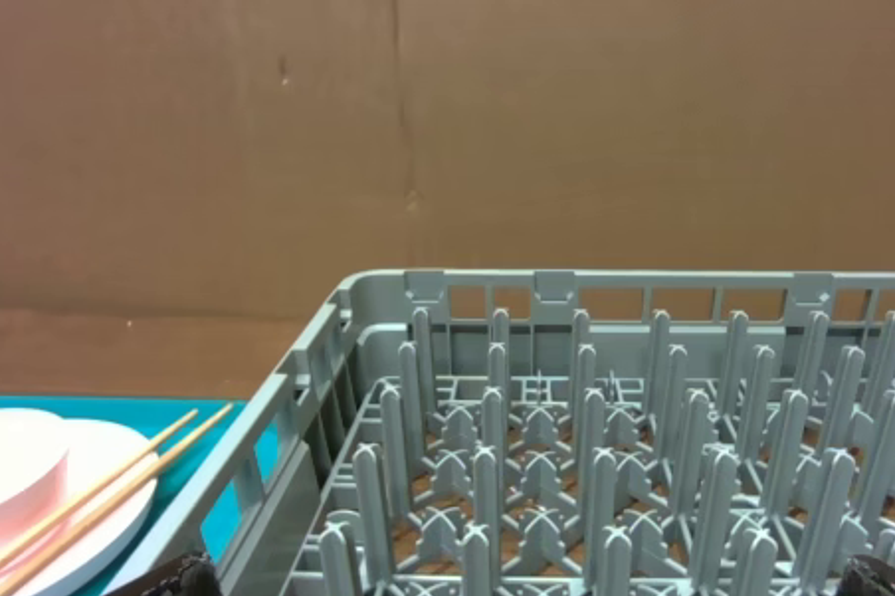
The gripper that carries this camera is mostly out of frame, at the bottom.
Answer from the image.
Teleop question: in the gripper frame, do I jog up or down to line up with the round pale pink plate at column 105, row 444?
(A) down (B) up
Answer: A
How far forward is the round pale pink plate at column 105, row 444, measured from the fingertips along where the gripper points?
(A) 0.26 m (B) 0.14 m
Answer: A
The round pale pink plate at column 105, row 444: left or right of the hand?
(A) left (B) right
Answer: A
